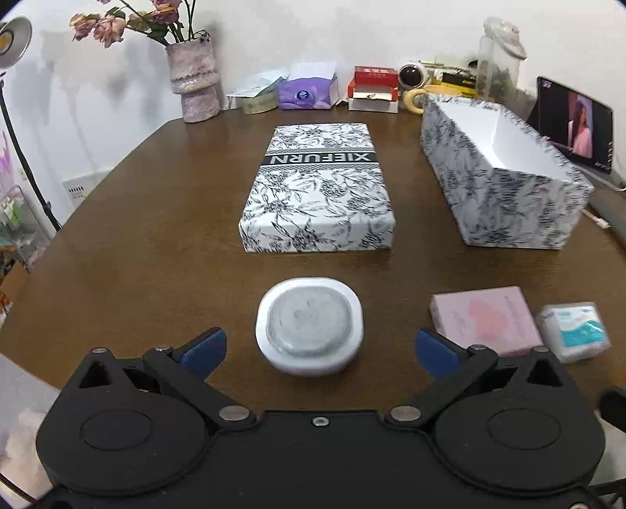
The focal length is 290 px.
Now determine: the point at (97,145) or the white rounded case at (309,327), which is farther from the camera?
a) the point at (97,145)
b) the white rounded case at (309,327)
a)
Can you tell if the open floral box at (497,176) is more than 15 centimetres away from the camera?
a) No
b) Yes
b)
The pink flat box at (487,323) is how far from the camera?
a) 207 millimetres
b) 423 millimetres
a)
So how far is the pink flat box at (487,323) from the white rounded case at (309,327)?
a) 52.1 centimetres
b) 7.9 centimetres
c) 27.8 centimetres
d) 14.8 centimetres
d)
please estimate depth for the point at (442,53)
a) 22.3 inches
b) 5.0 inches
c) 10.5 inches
a)
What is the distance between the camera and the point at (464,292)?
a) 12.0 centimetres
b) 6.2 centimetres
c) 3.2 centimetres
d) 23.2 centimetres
d)
